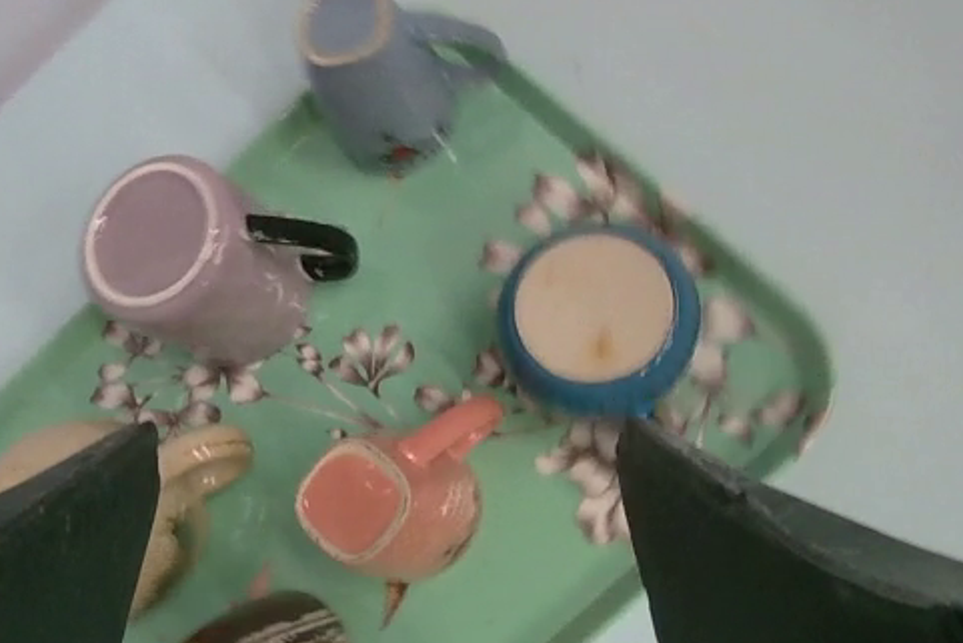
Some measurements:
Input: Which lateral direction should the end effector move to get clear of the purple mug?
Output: Right
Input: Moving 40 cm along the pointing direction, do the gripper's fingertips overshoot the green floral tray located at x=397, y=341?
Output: Yep
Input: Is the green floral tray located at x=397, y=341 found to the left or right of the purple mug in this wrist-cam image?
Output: Right
